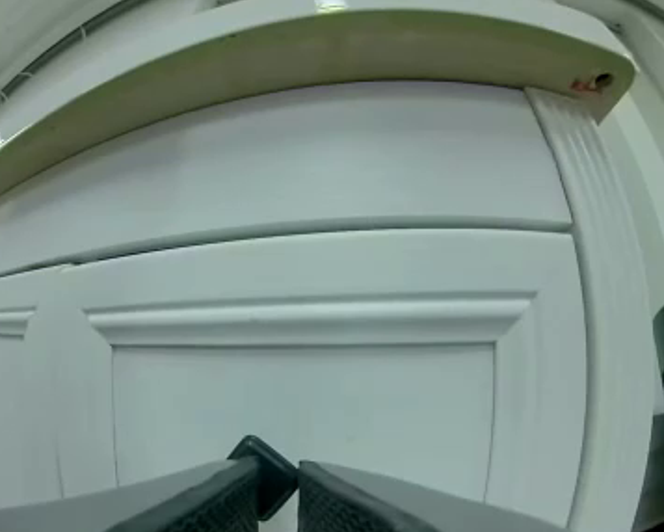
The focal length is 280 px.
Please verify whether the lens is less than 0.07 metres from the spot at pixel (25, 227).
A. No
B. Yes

A

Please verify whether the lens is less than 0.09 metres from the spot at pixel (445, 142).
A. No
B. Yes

A

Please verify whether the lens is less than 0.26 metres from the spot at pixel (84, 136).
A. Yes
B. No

A

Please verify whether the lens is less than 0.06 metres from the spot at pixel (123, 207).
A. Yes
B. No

B

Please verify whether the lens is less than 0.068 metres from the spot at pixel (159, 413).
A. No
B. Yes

A

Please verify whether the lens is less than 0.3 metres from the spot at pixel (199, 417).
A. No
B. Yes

B

